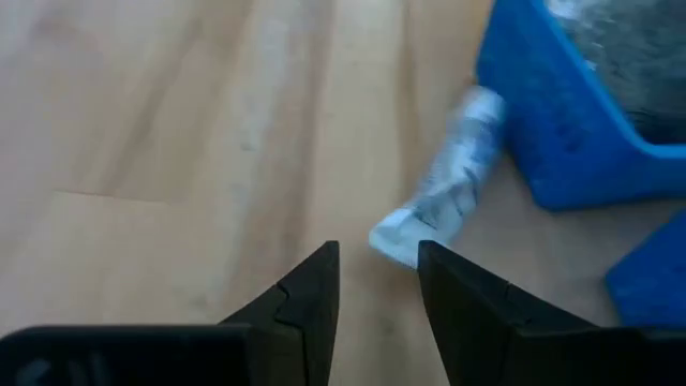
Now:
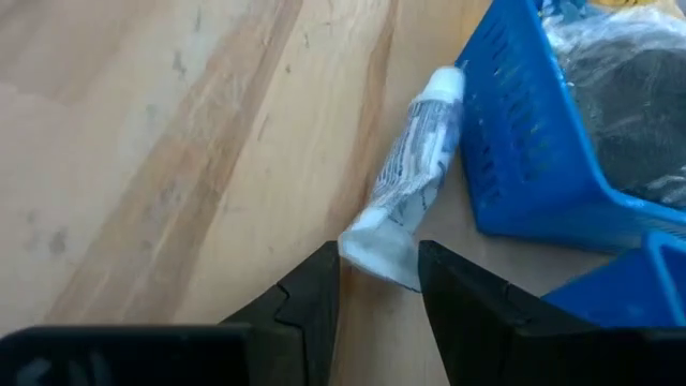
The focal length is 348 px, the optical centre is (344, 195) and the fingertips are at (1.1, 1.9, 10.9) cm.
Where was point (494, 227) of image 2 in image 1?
[555, 202]
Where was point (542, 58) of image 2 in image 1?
[555, 44]
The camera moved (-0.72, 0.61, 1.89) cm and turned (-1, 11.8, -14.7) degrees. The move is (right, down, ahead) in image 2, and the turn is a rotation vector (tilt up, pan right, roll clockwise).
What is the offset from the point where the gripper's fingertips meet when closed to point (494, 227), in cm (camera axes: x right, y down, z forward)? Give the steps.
In image 1: (555, 202)
Lens distortion: small
Corrected for the turn = (555, 202) rotated by (1, -11.8, 14.7) degrees = (460, 235)
Shift in x = 460 - 494 = -34 px
Pixels from centre = 460 - 344 = 116 px
Depth = (focal length * move right - pixels from centre * move ahead) / shift = (348 * (-0.72) - 116 * 1.89) / (-34) = (-250.56 - 219.24) / (-34) = -469.8 / (-34) = 13.8 cm
Right of the camera = (x - centre x) * depth / focal length = (494 - 344) * 13.8 / 348 = 5.9 cm
Down from the camera = (y - centre y) * depth / focal length = (227 - 195) * 13.8 / 348 = 1.3 cm
From the fingertips = (right, down, depth) - fingertips = (5.9, 1.3, 13.8) - (1.1, 1.9, 10.9) = (4.8, -0.6, 2.9) cm
Between the fingers? no
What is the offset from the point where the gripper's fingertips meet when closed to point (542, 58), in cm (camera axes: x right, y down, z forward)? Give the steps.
In image 1: (555, 44)
Lens distortion: small
Corrected for the turn = (555, 44) rotated by (1, -11.8, 14.7) degrees = (496, 97)
Shift in x = 496 - 542 = -46 px
Pixels from centre = 496 - 344 = 152 px
Depth = (focal length * move right - pixels from centre * move ahead) / shift = (348 * (-0.72) - 152 * 1.89) / (-46) = (-250.56 - 287.28) / (-46) = -537.84 / (-46) = 11.7 cm
Right of the camera ≈ 6.8 cm
Down from the camera ≈ -4.7 cm
From the fingertips = (right, down, depth) - fingertips = (6.8, -4.7, 11.7) - (1.1, 1.9, 10.9) = (5.7, -6.6, 0.8) cm
Between the fingers? no
